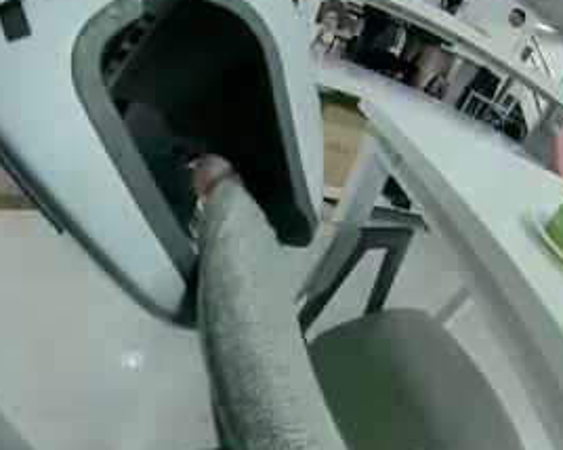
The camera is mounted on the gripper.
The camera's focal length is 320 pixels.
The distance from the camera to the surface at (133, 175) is 3.0 inches.
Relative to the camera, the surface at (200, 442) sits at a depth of 27.4 inches.
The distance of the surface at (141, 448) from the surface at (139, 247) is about 33.7 inches.
